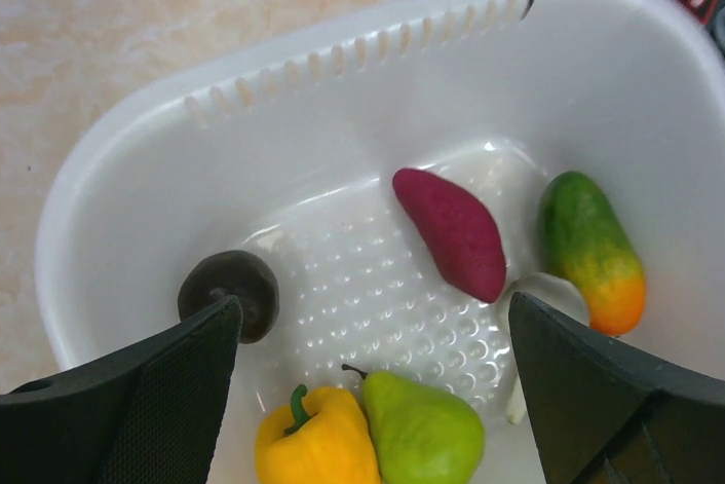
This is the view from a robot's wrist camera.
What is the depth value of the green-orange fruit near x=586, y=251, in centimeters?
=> About 29.8 cm.
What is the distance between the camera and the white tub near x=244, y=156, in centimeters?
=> That's 24.7 cm.
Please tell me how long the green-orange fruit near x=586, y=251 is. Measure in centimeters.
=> Maybe 11.5 cm.
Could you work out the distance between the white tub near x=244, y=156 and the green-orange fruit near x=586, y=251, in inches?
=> Best guess: 8.9 in.
